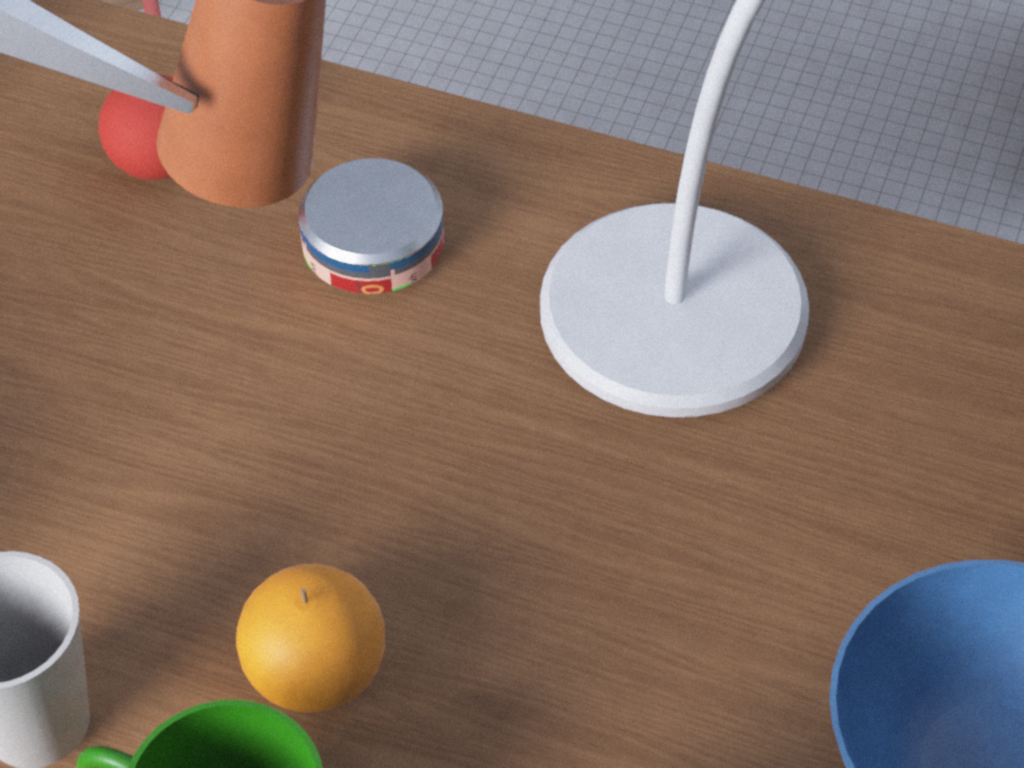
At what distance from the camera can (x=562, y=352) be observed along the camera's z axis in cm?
117.8

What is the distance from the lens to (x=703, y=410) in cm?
115.8

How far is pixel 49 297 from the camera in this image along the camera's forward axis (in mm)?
1225

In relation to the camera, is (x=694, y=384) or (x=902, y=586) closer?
(x=902, y=586)

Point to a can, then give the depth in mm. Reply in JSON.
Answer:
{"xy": [371, 226], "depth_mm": 1211}

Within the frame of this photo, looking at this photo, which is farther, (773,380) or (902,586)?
(773,380)

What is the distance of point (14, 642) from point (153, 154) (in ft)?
1.108

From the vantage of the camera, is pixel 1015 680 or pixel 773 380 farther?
pixel 773 380

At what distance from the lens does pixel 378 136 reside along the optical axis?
130.5 centimetres

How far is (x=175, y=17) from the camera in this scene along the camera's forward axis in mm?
2494

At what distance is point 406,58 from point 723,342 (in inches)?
52.87

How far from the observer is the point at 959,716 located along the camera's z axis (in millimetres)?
1045

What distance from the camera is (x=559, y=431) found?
1162 millimetres

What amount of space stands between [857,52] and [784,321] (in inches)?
52.53

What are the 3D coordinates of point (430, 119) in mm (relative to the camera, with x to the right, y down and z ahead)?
(-52, -167, 1314)

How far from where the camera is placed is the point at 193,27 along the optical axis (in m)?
0.892

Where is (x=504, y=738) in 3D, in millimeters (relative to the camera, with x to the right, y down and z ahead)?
(-4, 178, 1044)

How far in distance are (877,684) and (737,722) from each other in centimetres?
7.3
